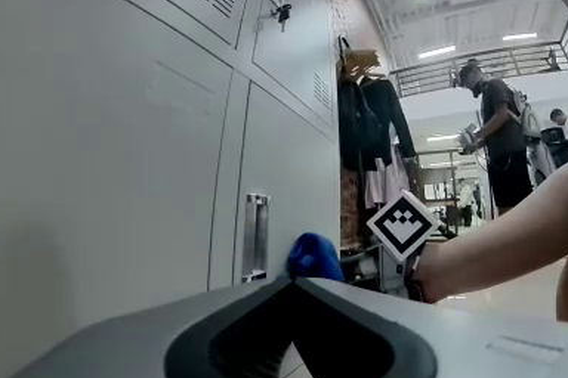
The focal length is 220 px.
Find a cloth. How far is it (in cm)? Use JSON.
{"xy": [314, 257], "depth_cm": 28.2}
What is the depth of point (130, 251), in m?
0.145
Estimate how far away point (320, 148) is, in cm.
42.9
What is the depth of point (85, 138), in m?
0.125
